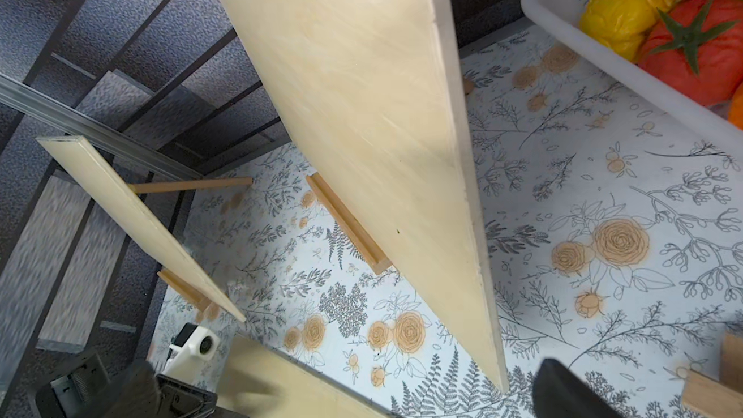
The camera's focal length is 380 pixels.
Input: What distance along the pointing axis separates the jaws from the plywood board at (338, 13)? (in millimeters) No need to be exact. Spell it out.
Output: one hundred twenty-five millimetres
Input: From the wrist cam's point of view, where is the plywood board at (338, 13) relative to the gripper's aim, horizontally and vertically? (in millimeters) No need to be exact. Spell it out.
Output: left three millimetres; up sixty-seven millimetres
